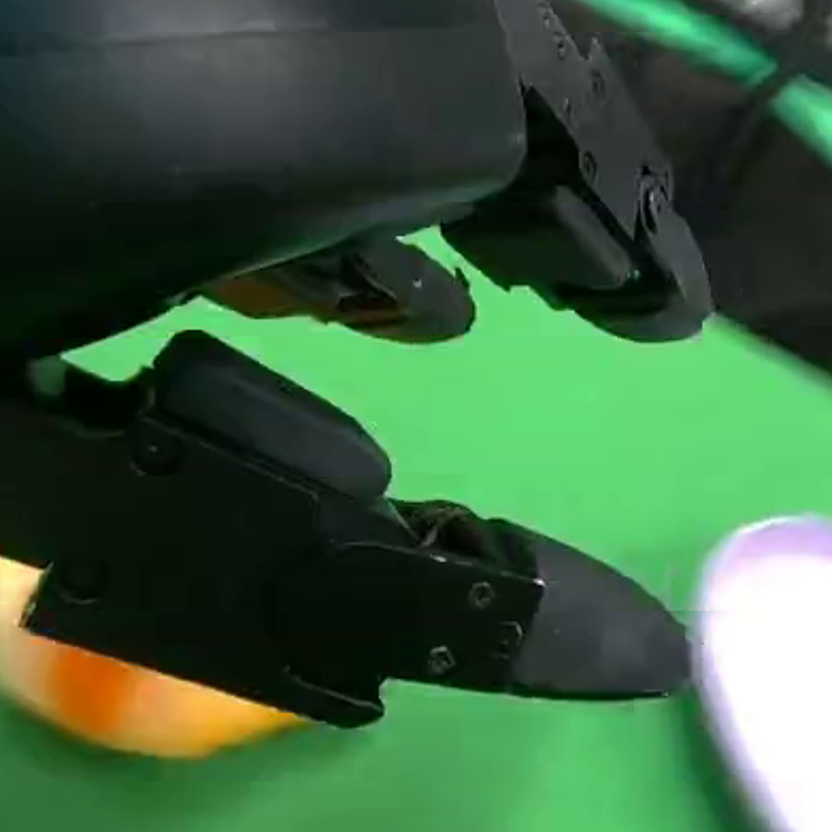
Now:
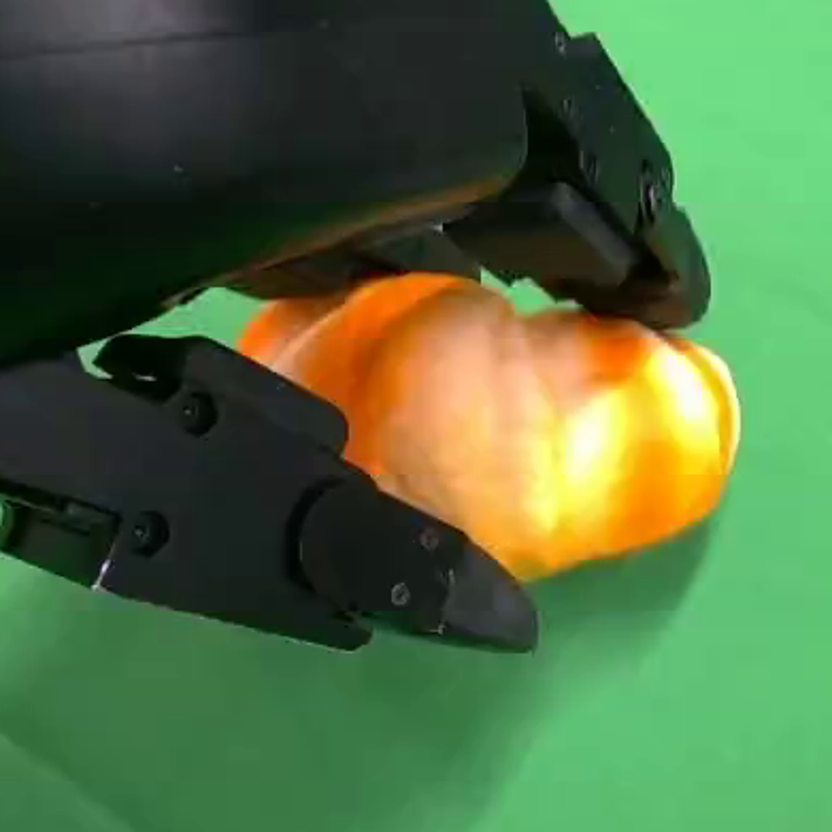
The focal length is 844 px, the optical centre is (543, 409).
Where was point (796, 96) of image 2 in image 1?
[502, 303]
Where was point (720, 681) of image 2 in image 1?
[396, 759]
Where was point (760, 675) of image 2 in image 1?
[430, 754]
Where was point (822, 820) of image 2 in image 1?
out of view
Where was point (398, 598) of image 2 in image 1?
on the gripper
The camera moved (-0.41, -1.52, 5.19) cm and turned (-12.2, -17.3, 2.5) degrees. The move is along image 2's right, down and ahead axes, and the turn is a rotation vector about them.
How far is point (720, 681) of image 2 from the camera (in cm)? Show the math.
Same point in image 1: (396, 759)
Lens distortion: small
With the camera's turn undone = (396, 759) rotated by (12.2, 17.3, -2.5) degrees = (666, 561)
Parallax in y = 561 - 681 = -120 px
Pixels from centre = 561 - 409 = 152 px
Depth = (focal length * move down - pixels from centre * move ahead) / parallax = (844 * (-1.52) - 152 * 5.19) / (-120) = (-1282.88 - 788.88) / (-120) = -2071.76 / (-120) = 17.3 cm
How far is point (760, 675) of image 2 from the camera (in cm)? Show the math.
Same point in image 1: (430, 754)
Lens distortion: small
With the camera's turn undone = (430, 754) rotated by (12.2, 17.3, -2.5) degrees = (697, 558)
Parallax in y = 558 - 675 = -117 px
Pixels from centre = 558 - 409 = 149 px
Depth = (focal length * move down - pixels from centre * move ahead) / parallax = (844 * (-1.52) - 149 * 5.19) / (-117) = (-1282.88 - 773.31) / (-117) = -2056.19 / (-117) = 17.6 cm
